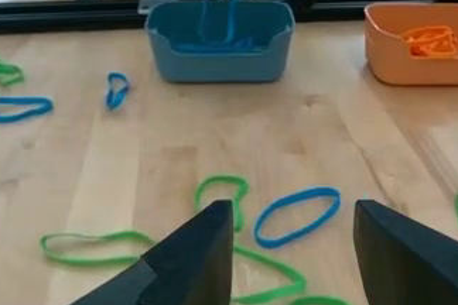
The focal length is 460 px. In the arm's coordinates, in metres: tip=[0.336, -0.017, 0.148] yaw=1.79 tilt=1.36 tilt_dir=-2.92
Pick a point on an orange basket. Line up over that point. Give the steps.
Orange basket: pixel (437, 45)
Going straight down, the gripper lands: below the image
Offset right in the image ≈ 0.184 m
Offset up in the image ≈ 0.393 m
Image right, in the arm's axes = (cos(yaw), sin(yaw)) = (cos(1.79), sin(1.79)) = (-0.217, 0.976)
Image up, in the arm's axes = (-sin(yaw), cos(yaw)) = (-0.976, -0.217)
Move = offset right · image right + offset up · image up = 0.184 · (-0.217, 0.976) + 0.393 · (-0.976, -0.217) = (-0.423, 0.094) m
Target = tip + move = (0.336, -0.017) + (-0.423, 0.094) = (-0.087, 0.077) m
Distance to move = √((-0.423)² + 0.094²) = 0.433 m
Already lined up (within 0.02 m)? 0.433 ≥ 0.02, so no
